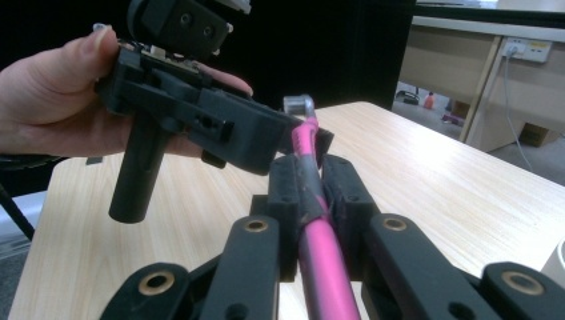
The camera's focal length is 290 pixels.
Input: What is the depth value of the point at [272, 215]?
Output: ~7.2 centimeters
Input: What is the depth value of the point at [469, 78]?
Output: ~149.8 centimeters
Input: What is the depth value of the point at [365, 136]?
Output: ~49.9 centimeters
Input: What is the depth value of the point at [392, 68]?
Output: ~130.3 centimeters
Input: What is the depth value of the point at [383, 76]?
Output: ~135.8 centimeters
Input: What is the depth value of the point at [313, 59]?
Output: ~139.8 centimeters
